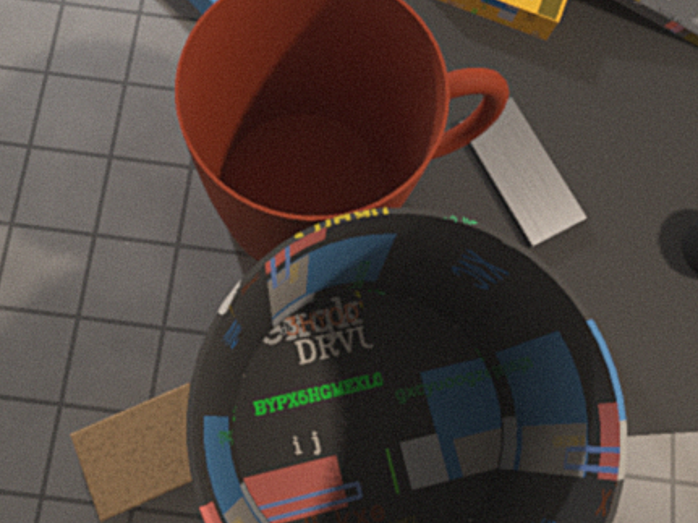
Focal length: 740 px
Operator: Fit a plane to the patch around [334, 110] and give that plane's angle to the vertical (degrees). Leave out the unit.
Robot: 6
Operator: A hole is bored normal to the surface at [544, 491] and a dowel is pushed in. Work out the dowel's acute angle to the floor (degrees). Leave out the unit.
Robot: 3
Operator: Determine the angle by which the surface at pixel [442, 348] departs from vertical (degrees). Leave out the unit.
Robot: 90
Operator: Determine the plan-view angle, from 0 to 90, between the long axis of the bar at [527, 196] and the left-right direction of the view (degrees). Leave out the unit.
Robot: 62
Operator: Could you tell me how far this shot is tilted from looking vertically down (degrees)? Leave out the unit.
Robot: 14
